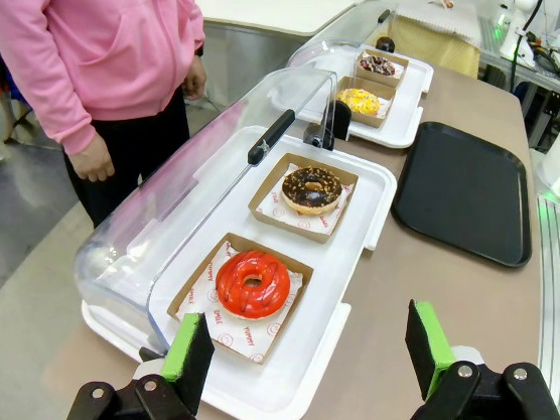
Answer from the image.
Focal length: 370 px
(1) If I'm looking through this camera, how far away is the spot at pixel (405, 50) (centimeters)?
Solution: That's 159.7 centimetres.
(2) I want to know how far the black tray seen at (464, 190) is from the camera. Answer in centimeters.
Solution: 62.5 centimetres, roughly.
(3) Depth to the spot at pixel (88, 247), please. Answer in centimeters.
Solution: Roughly 31.5 centimetres from the viewpoint.
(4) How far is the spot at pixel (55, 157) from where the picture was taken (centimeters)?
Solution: Roughly 196.2 centimetres.
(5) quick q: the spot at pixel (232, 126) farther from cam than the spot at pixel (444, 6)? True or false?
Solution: false
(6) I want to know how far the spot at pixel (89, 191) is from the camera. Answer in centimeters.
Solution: Maybe 84.9 centimetres.
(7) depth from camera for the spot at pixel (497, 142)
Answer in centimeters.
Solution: Its depth is about 74.2 centimetres.
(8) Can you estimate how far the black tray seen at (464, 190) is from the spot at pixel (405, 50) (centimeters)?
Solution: It's about 125.1 centimetres.
